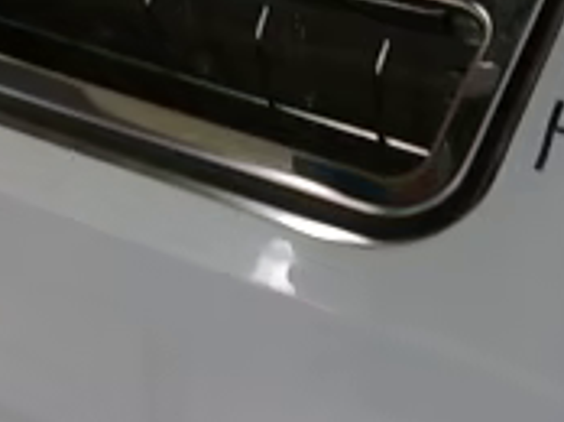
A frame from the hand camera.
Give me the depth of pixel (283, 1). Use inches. 7.4 in.
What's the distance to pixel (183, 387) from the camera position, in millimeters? 204 mm.
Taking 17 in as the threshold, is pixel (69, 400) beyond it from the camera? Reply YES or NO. NO.
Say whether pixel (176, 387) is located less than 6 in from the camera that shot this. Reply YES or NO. NO.
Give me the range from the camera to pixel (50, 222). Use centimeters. 16.0 cm.
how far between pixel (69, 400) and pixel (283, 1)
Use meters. 0.133 m.
